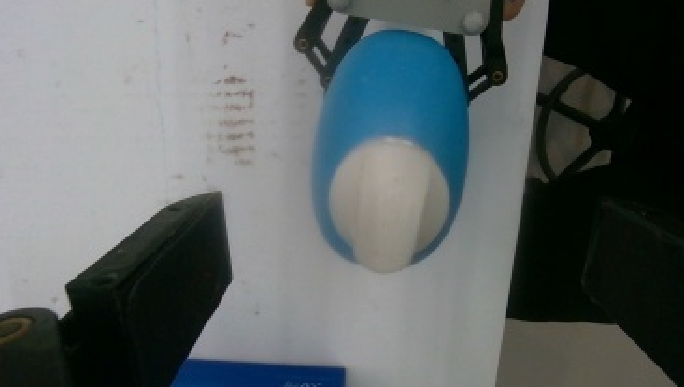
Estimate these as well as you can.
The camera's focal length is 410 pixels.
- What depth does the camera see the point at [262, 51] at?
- 0.350 m
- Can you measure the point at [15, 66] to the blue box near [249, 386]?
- 0.343 m
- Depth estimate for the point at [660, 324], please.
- 0.072 m
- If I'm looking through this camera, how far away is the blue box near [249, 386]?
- 0.373 m
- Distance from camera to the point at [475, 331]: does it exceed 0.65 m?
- no
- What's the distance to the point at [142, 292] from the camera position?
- 0.067 m
